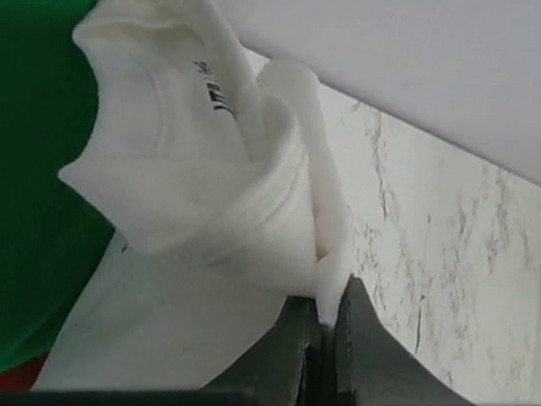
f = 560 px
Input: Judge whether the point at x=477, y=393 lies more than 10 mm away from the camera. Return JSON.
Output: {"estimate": true}
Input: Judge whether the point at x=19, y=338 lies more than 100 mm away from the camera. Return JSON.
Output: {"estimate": true}
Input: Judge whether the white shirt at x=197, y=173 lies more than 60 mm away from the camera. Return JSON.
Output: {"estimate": true}
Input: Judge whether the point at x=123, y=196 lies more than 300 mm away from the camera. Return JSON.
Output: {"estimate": false}
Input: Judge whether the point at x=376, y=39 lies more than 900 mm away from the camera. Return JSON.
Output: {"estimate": false}
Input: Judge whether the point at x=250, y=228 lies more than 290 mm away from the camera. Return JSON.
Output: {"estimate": false}
